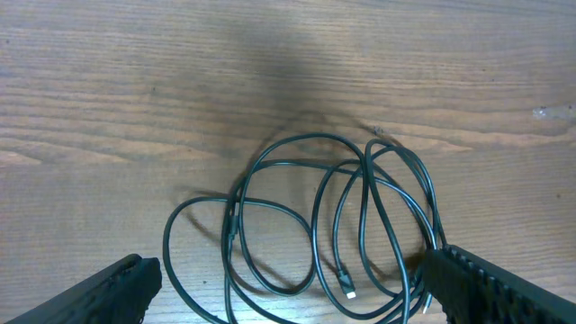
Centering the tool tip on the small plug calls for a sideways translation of 5.3 cm to the right.
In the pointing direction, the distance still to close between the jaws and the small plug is 13.1 cm.
